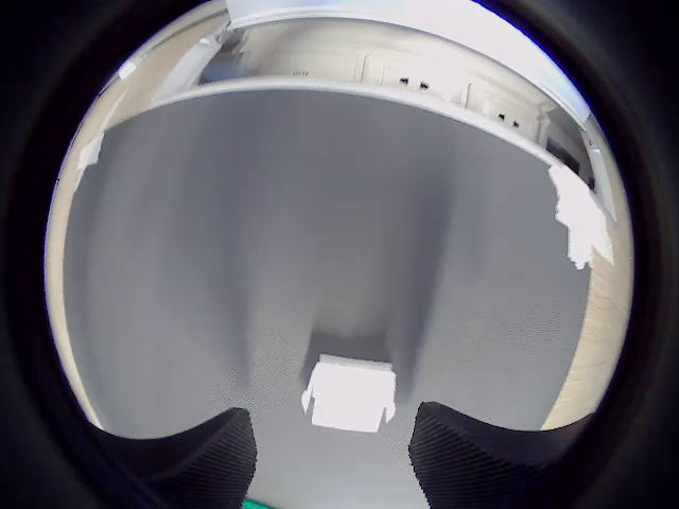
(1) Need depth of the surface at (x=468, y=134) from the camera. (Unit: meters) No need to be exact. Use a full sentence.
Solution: From the look of it, the surface at (x=468, y=134) is 0.10 metres from the camera.
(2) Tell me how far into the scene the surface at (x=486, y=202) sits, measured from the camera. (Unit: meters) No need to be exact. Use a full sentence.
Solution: The range from the camera to the surface at (x=486, y=202) is 0.10 metres.
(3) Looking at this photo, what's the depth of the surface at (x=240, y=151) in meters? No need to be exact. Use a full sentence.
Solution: From the viewpoint of this photo, the surface at (x=240, y=151) is 0.10 metres away.
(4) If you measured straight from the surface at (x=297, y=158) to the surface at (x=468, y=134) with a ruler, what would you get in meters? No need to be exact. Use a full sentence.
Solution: The surface at (x=297, y=158) and the surface at (x=468, y=134) sit about 0.07 metres from each other.
